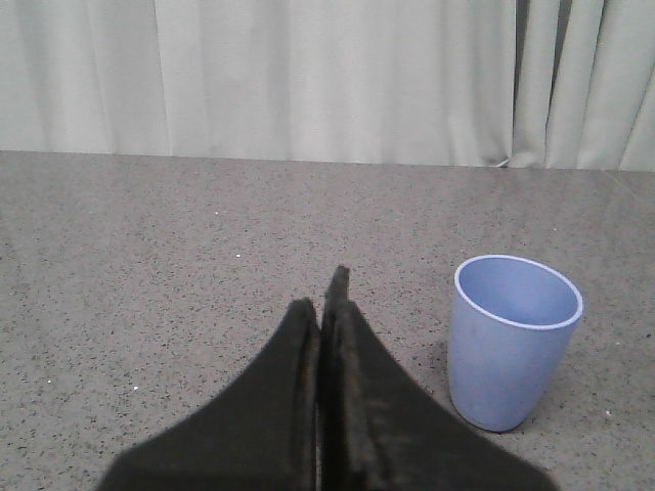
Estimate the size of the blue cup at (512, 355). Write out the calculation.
Physical size ≈ 12.1 cm
Opposite edges: (506, 431), (521, 258)
Apparent size = √((521 − 506)² + (431 − 258)²) = 174 px
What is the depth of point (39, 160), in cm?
74.9
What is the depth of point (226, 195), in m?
0.669
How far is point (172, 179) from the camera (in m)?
0.708
